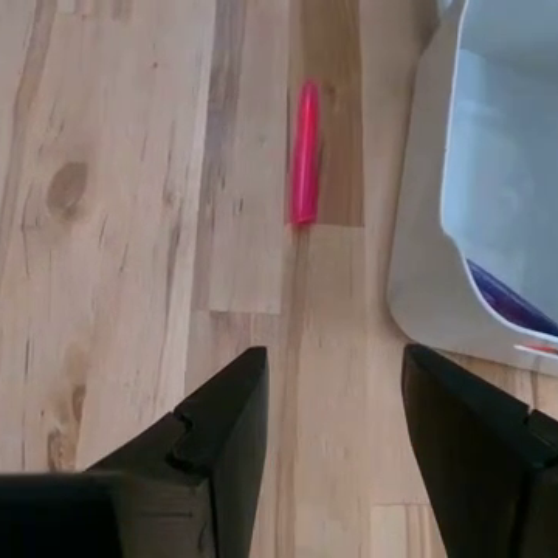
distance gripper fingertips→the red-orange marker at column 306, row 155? 183mm.
